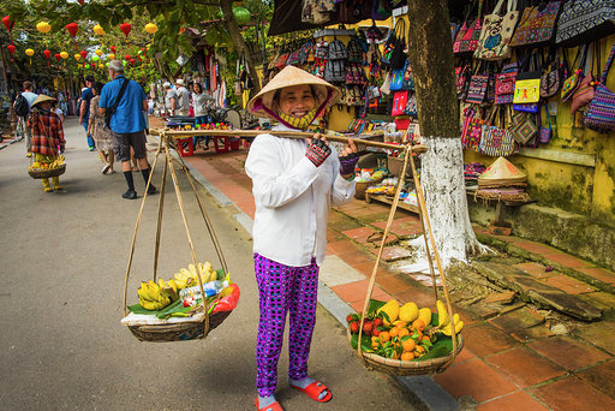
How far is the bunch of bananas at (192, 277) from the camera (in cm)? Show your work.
Edge pixels: (173, 280), (214, 269)
True size ~ 27.3 cm
Size in the image = sqrt((214 - 173)**2 + (280 - 269)**2) = 42 px
Focal length ~ 450 px
Distance = focal length * true size / size in the image = 450 * 27.3 / 42 = 292.5 cm
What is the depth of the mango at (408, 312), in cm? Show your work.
Edge pixels: (408, 302), (408, 323)
True size ~ 11.6 cm
Size in the image = 323 - 302 = 21 px
Distance = focal length * true size / size in the image = 450 * 11.6 / 21 = 248.6 cm
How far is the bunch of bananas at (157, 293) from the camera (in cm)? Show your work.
Edge pixels: (137, 295), (178, 295)
True size ~ 23.1 cm
Size in the image = 178 - 137 = 41 px
Distance = focal length * true size / size in the image = 450 * 23.1 / 41 = 253.5 cm
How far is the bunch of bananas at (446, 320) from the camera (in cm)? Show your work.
Edge pixels: (444, 303), (444, 334)
True size ~ 17.7 cm
Size in the image = 334 - 303 = 31 px
Distance = focal length * true size / size in the image = 450 * 17.7 / 31 = 256.9 cm
